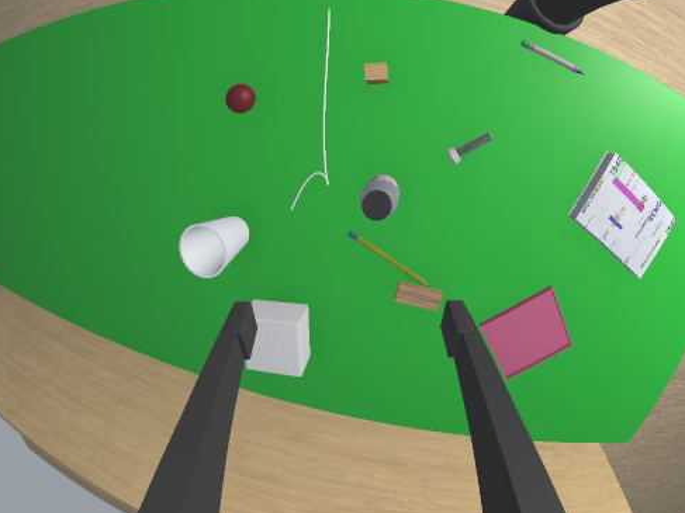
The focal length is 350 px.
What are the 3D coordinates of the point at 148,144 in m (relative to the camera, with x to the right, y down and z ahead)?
(-0.323, -0.187, 0.504)

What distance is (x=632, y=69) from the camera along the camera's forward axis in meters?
0.35

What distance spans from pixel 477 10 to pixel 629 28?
55.43 inches

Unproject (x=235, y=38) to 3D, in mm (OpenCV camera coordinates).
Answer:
(-158, -320, 433)

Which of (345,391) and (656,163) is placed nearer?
(656,163)

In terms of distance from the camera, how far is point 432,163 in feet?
1.48

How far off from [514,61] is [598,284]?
365 millimetres

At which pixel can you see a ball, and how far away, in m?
[241, 99], 0.423 m

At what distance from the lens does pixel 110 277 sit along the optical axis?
605 mm

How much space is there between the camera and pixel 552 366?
51.5cm

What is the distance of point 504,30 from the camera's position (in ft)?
1.22

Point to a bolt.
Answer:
[467,148]

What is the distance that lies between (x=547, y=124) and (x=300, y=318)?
449 mm

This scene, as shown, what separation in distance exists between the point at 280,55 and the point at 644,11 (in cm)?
175.4

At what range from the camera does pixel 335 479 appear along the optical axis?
561mm

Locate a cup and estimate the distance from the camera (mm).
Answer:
(208, 248), 497 mm

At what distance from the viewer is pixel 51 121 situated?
20.49 inches

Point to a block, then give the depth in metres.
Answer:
(376, 73), 0.395 metres

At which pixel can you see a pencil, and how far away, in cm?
[387, 257], 49.5 cm

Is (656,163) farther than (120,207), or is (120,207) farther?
(120,207)

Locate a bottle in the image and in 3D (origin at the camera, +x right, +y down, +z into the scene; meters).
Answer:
[379,200], at (0.036, -0.056, 0.347)

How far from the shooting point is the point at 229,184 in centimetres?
50.5
